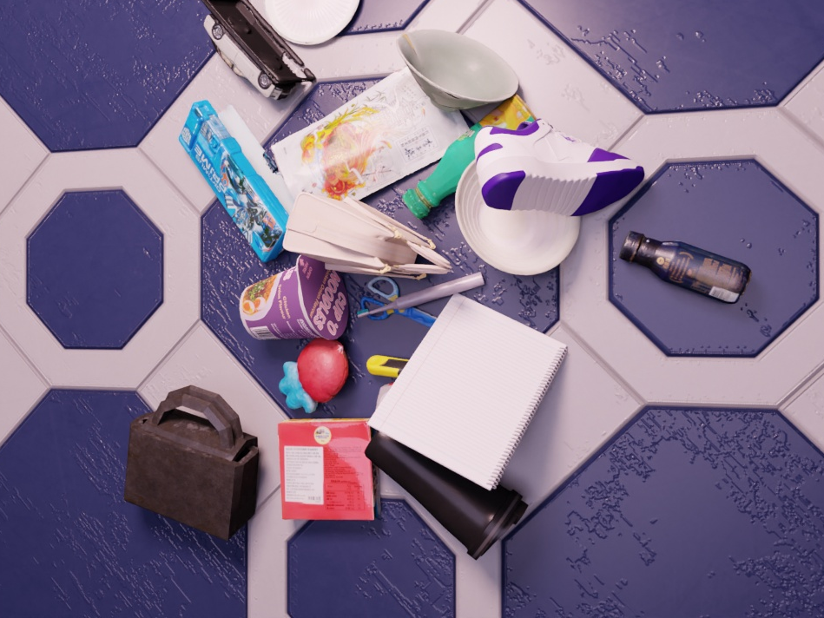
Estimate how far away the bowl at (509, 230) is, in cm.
107.1
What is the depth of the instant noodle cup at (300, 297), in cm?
114.6
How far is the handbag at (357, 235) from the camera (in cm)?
106.6
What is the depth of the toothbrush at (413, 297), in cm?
113.2
